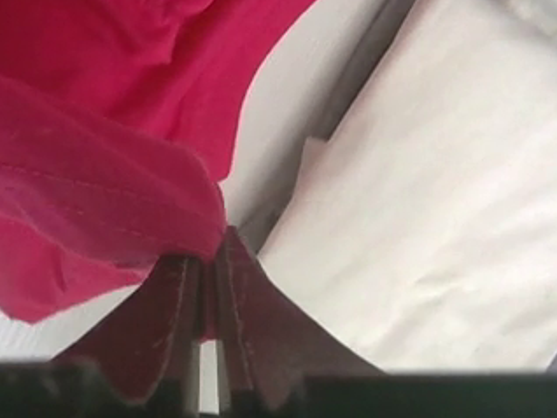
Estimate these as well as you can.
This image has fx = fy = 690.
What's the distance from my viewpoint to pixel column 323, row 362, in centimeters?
roughly 7.9 centimeters
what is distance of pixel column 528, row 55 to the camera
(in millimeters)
roughly 313 millimeters
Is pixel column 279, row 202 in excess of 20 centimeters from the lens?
yes
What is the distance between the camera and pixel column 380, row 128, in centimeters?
roughly 31.0 centimeters
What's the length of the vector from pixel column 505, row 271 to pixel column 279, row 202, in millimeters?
roughly 137 millimeters
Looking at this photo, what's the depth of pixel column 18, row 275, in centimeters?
roughly 27.3 centimeters
